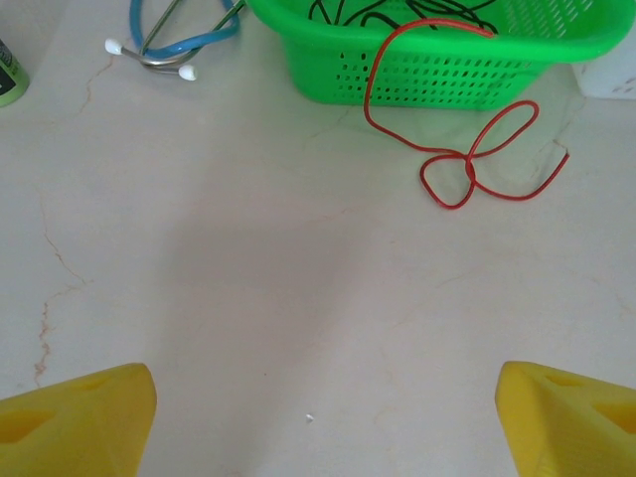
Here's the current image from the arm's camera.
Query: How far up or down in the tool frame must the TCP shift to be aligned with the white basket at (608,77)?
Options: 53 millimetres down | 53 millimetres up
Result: 53 millimetres up
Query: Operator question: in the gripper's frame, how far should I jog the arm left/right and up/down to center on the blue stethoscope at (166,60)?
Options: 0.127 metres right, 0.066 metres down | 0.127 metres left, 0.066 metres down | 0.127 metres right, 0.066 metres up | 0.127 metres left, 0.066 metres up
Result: 0.127 metres left, 0.066 metres up
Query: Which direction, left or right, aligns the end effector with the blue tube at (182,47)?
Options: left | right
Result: left
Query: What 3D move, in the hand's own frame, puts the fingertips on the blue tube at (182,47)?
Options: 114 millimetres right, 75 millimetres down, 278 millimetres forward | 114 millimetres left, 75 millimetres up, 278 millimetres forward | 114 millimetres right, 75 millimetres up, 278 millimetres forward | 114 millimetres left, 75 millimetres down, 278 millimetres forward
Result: 114 millimetres left, 75 millimetres up, 278 millimetres forward
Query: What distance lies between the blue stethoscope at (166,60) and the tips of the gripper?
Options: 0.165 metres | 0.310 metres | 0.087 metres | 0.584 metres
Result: 0.310 metres
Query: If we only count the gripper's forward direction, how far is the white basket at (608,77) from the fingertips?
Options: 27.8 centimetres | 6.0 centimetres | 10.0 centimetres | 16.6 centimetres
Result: 27.8 centimetres
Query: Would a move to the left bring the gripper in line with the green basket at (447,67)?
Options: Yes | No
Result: No
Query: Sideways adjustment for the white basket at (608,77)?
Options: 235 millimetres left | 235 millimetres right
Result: 235 millimetres right
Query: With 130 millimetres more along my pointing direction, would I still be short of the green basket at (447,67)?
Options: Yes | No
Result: Yes
